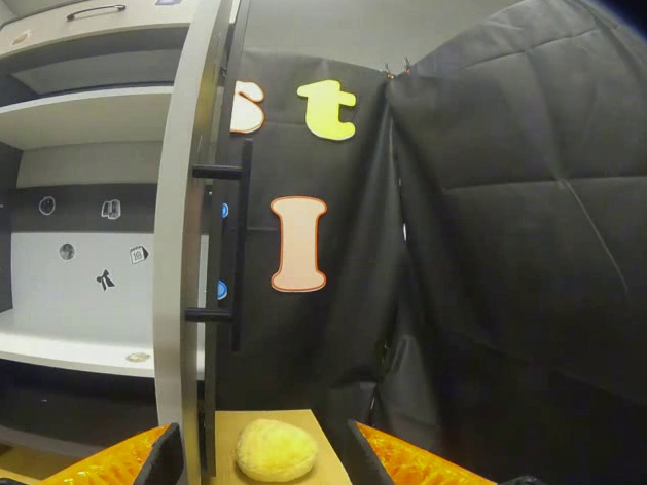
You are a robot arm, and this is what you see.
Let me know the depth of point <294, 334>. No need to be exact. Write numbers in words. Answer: Ninety-eight centimetres.
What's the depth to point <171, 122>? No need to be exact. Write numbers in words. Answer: Fourteen centimetres.
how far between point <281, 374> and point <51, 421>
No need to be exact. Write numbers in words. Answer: Seventy centimetres.
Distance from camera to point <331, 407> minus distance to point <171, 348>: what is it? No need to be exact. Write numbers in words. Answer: Eighty-four centimetres.
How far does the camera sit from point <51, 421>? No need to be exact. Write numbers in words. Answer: Thirty-nine centimetres.
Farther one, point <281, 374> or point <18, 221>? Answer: Point <281, 374>.
